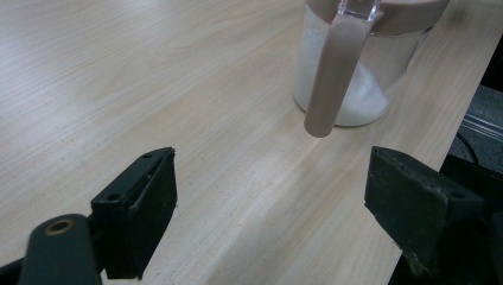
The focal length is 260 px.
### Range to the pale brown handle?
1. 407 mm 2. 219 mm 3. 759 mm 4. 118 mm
4.

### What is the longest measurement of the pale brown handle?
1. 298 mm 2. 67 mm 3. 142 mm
2.

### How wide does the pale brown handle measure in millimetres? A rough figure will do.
17 mm.

